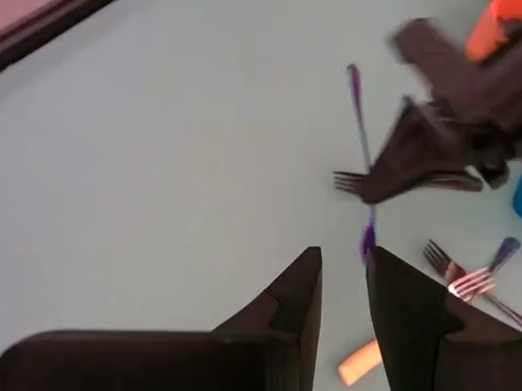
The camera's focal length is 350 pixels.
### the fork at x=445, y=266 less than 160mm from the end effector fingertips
no

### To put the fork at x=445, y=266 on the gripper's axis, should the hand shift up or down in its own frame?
down

